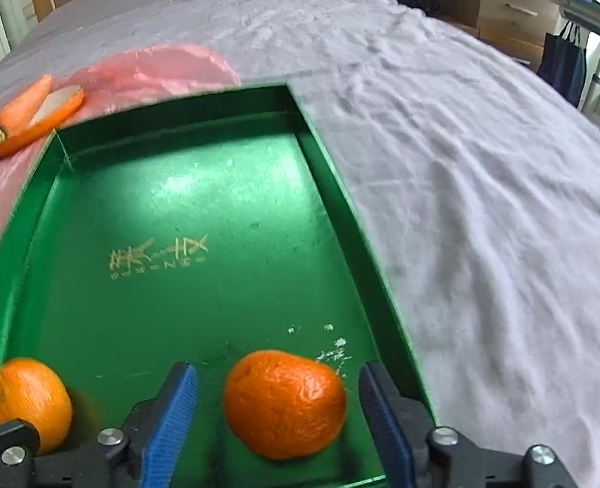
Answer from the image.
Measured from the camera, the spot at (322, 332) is 16.6 centimetres away.
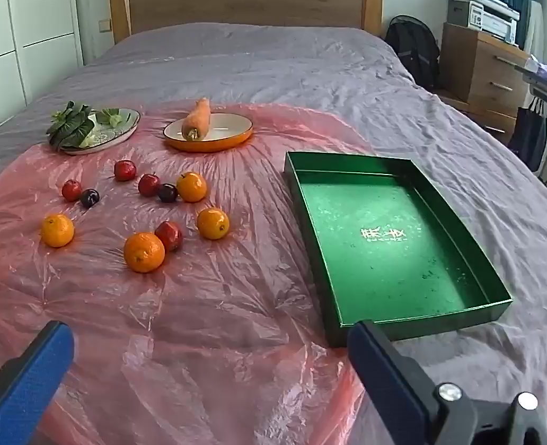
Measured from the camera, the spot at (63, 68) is 143.4 centimetres away.
